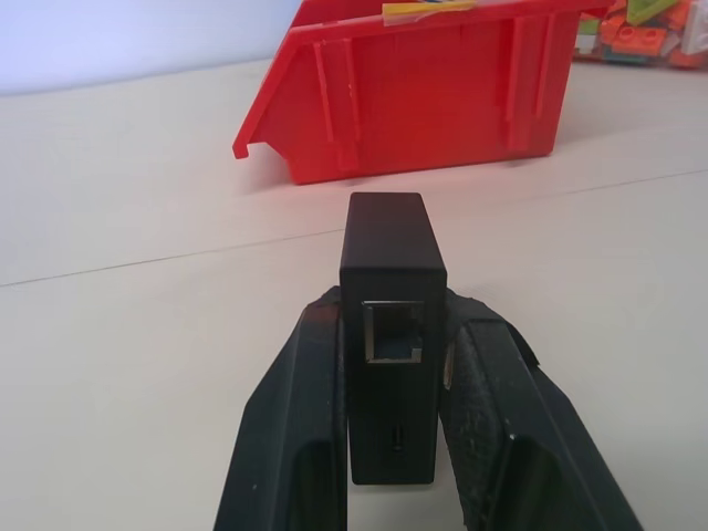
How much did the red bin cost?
Can't tell from the photo.
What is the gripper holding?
A black box-shaped device with a port.
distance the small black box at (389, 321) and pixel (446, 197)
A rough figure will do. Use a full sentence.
The real-world distance between the small black box at (389, 321) and pixel (446, 197) is approximately 157mm.
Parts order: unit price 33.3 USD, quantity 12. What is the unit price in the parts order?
The unit price is 33.3 USD.
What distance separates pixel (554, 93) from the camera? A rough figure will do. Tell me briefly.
The distance from the camera to pixel (554, 93) is 225mm.
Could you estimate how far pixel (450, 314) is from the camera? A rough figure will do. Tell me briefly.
The distance between the lens and pixel (450, 314) is 81mm.
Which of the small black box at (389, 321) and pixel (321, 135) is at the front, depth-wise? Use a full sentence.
Depth-wise, of the small black box at (389, 321) and pixel (321, 135), the nearer is the small black box at (389, 321).
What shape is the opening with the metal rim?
The opening is roughly square.
